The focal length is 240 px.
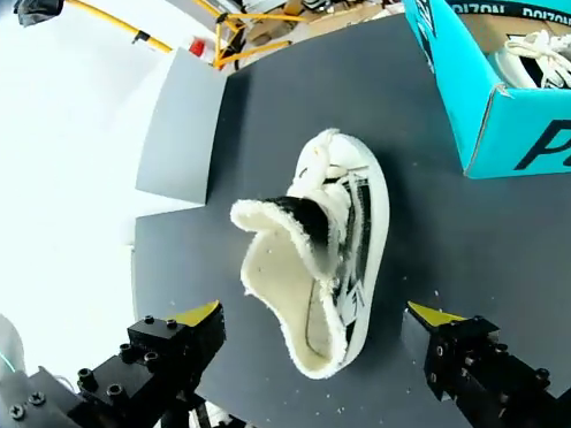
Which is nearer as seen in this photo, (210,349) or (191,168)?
(210,349)

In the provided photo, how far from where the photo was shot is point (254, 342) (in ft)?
1.047

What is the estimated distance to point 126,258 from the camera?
105.0 centimetres

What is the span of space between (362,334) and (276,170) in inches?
9.38

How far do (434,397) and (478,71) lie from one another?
299 mm

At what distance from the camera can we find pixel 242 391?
12.74 inches

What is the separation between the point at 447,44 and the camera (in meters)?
0.115

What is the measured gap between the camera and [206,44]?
1.731 m

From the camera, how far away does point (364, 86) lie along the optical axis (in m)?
0.280

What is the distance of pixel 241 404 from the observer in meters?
0.323

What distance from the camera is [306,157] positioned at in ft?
0.724

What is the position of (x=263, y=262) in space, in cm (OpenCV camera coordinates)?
(-2.1, 4.4, 21.6)

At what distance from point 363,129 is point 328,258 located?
0.601 feet

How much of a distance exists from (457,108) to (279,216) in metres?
0.179

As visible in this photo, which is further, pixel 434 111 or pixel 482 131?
pixel 434 111

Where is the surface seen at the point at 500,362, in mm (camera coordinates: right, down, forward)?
(65, 46, 42)

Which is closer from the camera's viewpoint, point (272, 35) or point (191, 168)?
point (191, 168)

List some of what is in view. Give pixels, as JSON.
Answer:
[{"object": "shoebox", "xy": [545, 122]}]
